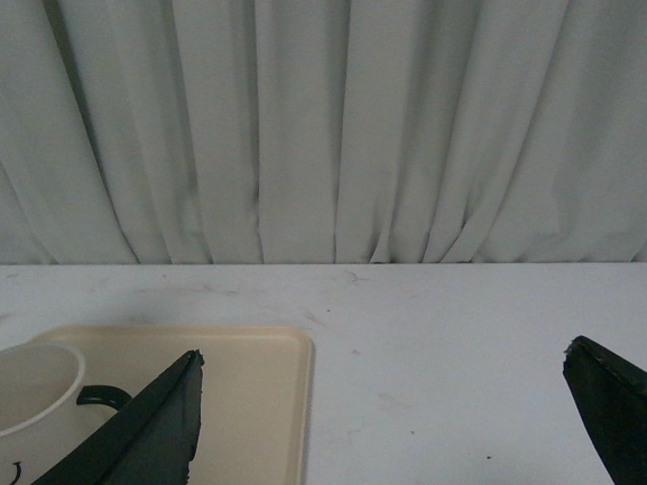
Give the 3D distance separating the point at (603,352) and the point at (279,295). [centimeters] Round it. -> roughly 50 centimeters
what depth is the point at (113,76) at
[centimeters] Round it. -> roughly 49 centimeters
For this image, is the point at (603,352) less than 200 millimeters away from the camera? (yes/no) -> yes
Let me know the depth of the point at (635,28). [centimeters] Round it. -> roughly 45 centimeters
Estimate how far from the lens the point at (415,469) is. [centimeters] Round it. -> roughly 36 centimeters
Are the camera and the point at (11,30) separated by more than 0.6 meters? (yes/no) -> no
